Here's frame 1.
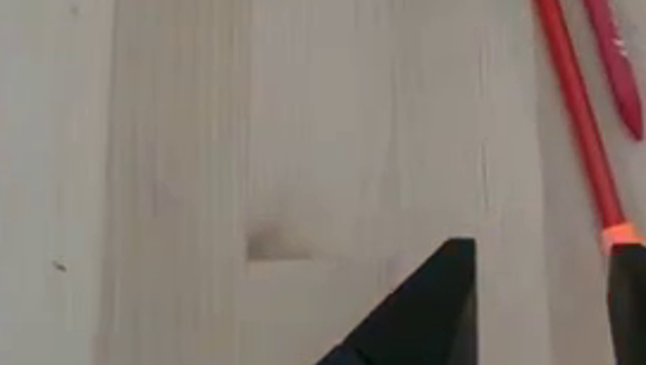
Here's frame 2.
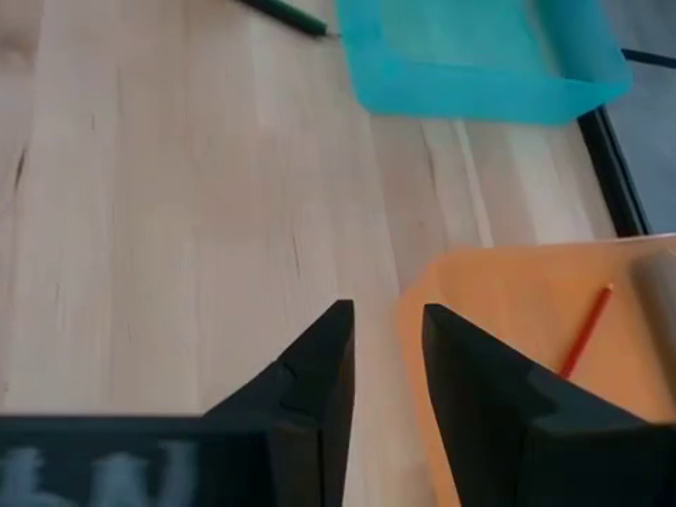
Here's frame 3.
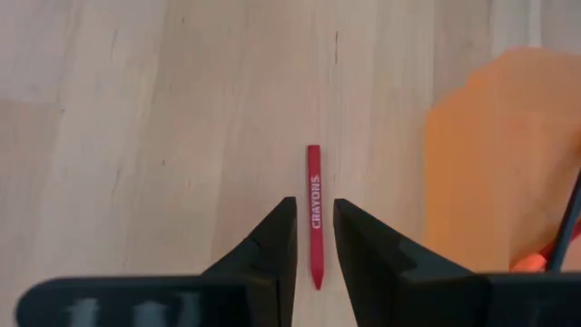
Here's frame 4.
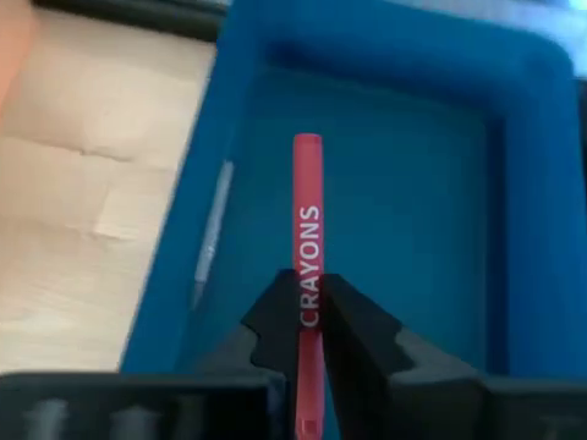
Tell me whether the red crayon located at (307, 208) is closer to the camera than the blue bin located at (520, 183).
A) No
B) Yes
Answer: B)
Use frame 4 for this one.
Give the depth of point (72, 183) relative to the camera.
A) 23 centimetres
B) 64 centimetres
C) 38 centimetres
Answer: A)
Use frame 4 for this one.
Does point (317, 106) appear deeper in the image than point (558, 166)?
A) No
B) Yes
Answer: B)
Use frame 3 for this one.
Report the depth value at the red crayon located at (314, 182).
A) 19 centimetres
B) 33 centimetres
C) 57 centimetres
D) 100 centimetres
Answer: A)
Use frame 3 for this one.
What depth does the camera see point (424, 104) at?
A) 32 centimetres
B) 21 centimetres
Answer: B)
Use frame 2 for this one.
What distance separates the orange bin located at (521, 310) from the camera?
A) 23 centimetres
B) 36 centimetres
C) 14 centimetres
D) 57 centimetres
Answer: B)
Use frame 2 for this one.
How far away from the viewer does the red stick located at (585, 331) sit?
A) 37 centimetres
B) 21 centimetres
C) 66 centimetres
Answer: A)
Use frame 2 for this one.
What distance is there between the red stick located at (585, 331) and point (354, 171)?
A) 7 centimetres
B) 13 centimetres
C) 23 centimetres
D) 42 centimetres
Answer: C)
